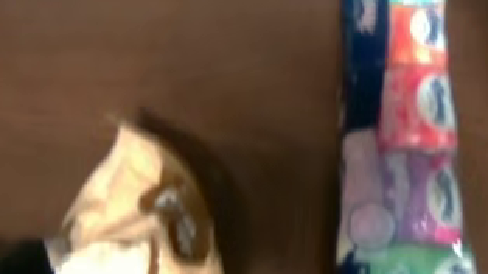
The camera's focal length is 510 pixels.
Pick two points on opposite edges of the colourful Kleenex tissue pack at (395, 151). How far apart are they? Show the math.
True size ≈ 6.5 cm
Endpoints: (343, 153), (456, 149)
Apparent size = √((456 - 343)² + (153 - 149)²) = 113 px
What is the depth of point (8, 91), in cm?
40.0
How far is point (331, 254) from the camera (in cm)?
32.3
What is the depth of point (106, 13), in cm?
43.2
